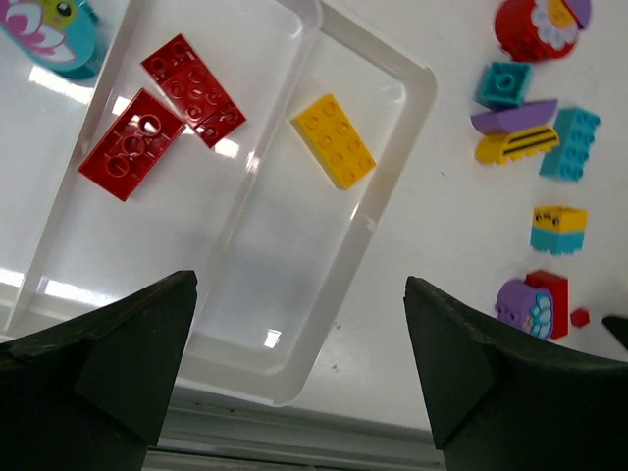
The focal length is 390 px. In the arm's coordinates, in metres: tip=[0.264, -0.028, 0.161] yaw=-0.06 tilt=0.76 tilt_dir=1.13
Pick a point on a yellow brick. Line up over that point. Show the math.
Yellow brick: at (324, 127)
Going straight down, the gripper lands at: (240, 225)
Offset right in the image ≈ 0.058 m
Offset up in the image ≈ 0.071 m
Image right, in the arm's axes = (cos(yaw), sin(yaw)) = (cos(-0.06), sin(-0.06)) = (0.998, -0.060)
Image up, in the arm's axes = (-sin(yaw), cos(yaw)) = (0.060, 0.998)
Move = offset right * image right + offset up * image up = 0.058 * (0.998, -0.060) + 0.071 * (0.060, 0.998) = (0.062, 0.067) m
Target = tip + move = (0.264, -0.028) + (0.062, 0.067) = (0.326, 0.039) m
Distance to move = sqrt(0.062^2 + 0.067^2) = 0.091 m
Lined up already (within 0.02 m)? 0.091 >= 0.02, so no
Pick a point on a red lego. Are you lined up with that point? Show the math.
Red lego: at (147, 128)
Going straight down, the gripper lands at: (240, 225)
Offset right in the image ≈ -0.058 m
Offset up in the image ≈ 0.067 m
Image right, in the arm's axes = (cos(yaw), sin(yaw)) = (cos(-0.06), sin(-0.06)) = (0.998, -0.060)
Image up, in the arm's axes = (-sin(yaw), cos(yaw)) = (0.060, 0.998)
Move = offset right * image right + offset up * image up = -0.058 * (0.998, -0.060) + 0.067 * (0.060, 0.998) = (-0.054, 0.070) m
Target = tip + move = (0.264, -0.028) + (-0.054, 0.070) = (0.210, 0.042) m
Distance to move = sqrt((-0.054)^2 + 0.070^2) = 0.088 m
Lined up (within 0.02 m)? 0.088 >= 0.02, so no
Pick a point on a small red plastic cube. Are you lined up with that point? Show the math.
Small red plastic cube: at (581, 318)
Going straight down, the gripper lands at: (240, 225)
Offset right in the image ≈ 0.370 m
Offset up in the image ≈ -0.121 m
Image right, in the arm's axes = (cos(yaw), sin(yaw)) = (cos(-0.06), sin(-0.06)) = (0.998, -0.060)
Image up, in the arm's axes = (-sin(yaw), cos(yaw)) = (0.060, 0.998)
Move = offset right * image right + offset up * image up = 0.370 * (0.998, -0.060) + (-0.121) * (0.060, 0.998) = (0.362, -0.143) m
Target = tip + move = (0.264, -0.028) + (0.362, -0.143) = (0.626, -0.171) m
Distance to move = sqrt(0.362^2 + (-0.143)^2) = 0.389 m
Lined up (within 0.02 m)? 0.389 >= 0.02, so no
